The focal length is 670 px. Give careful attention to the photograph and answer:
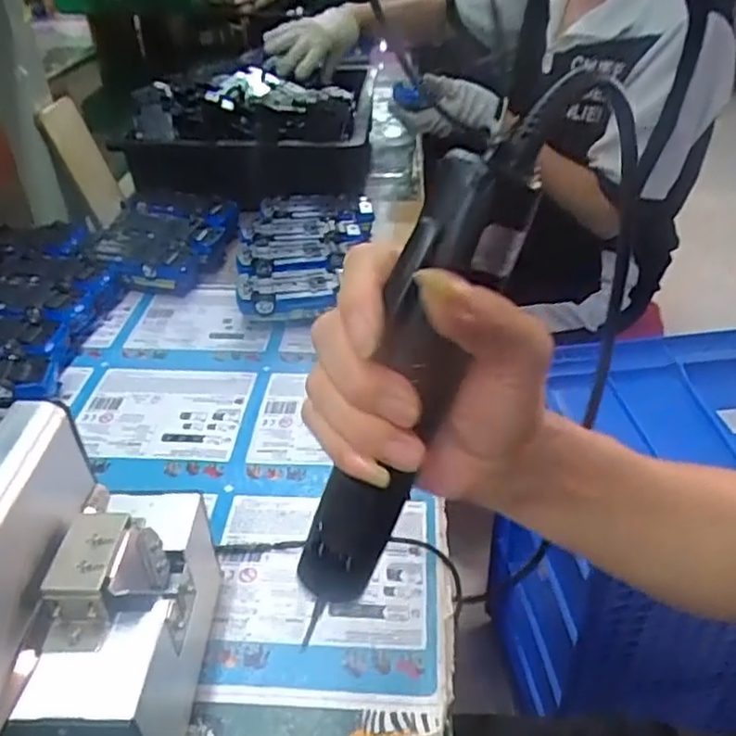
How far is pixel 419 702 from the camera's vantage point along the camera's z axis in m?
0.346

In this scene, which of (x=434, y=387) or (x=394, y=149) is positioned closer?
(x=434, y=387)

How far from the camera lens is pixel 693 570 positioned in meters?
0.355

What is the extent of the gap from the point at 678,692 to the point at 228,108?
0.931 metres

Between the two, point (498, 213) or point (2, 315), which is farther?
point (2, 315)

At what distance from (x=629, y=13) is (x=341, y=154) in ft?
1.259

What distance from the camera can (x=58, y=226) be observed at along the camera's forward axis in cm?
75.4

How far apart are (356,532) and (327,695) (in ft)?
0.406

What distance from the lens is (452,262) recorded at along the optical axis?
0.238 meters

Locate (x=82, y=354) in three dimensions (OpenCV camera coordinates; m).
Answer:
(-0.262, -0.012, 0.609)

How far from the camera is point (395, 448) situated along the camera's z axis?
0.250 meters

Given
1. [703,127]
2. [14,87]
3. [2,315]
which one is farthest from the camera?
[703,127]

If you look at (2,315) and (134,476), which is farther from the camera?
(2,315)

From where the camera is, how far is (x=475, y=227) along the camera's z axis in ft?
0.765

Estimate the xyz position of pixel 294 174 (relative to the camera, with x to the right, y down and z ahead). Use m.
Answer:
(-0.099, -0.259, 0.891)

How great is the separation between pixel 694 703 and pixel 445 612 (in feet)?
1.985

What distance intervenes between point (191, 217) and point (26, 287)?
0.207 m

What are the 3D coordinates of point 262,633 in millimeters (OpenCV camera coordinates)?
(-60, 152, 381)

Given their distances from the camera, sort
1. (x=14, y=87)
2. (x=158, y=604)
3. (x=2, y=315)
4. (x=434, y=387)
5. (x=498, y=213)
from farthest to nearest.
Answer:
(x=14, y=87)
(x=2, y=315)
(x=158, y=604)
(x=434, y=387)
(x=498, y=213)

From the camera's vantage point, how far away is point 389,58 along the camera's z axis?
1.438 m

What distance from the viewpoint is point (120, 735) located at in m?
0.265

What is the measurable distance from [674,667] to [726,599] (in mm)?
497

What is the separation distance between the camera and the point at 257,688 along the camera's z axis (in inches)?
13.97
